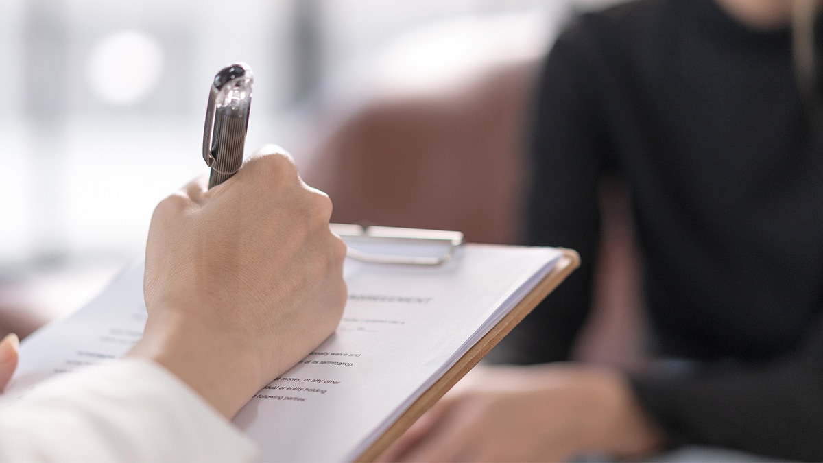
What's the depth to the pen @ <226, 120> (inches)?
17.2
